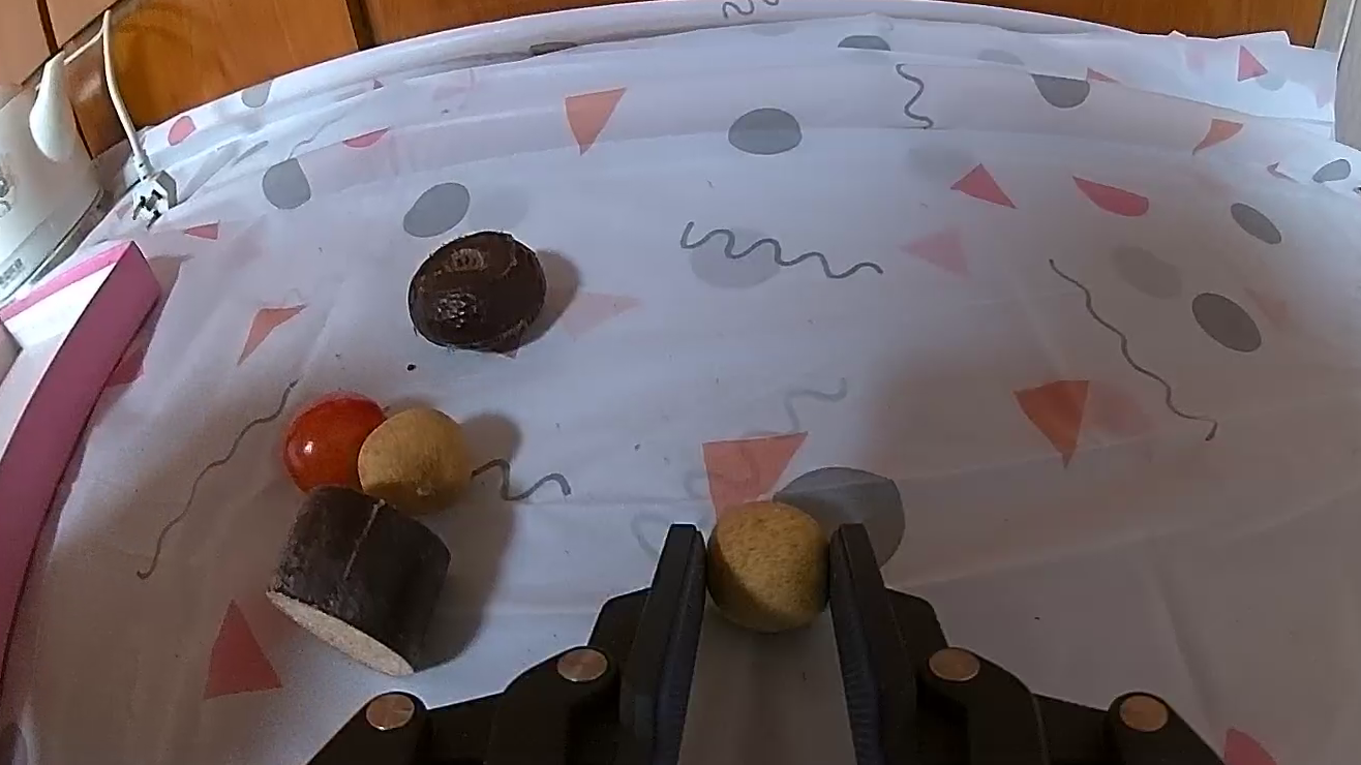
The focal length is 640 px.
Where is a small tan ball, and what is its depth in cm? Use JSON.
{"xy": [764, 574], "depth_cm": 11.0}
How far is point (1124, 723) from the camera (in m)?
0.06
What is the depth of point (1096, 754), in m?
0.06
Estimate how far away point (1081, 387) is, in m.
0.16
